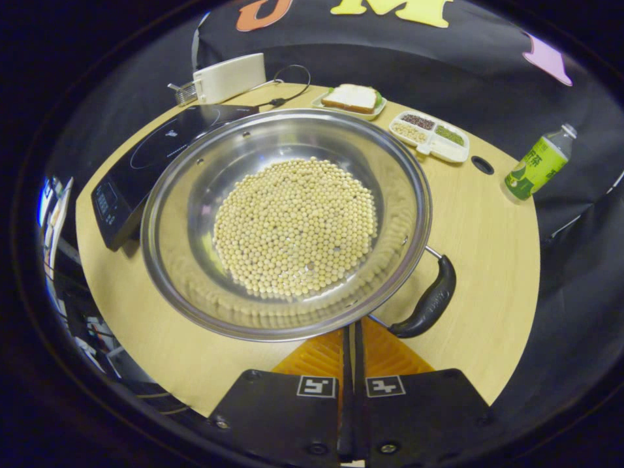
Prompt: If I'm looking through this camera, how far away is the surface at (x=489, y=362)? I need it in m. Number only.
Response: 0.128

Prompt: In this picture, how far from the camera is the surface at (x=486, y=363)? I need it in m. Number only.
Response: 0.129

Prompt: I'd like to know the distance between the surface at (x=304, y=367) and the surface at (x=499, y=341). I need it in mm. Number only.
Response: 240

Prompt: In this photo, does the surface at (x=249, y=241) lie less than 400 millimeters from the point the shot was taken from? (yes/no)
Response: Yes

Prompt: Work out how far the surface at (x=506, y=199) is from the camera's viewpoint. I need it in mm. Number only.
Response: 244

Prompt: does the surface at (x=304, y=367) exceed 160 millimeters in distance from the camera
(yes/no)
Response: No

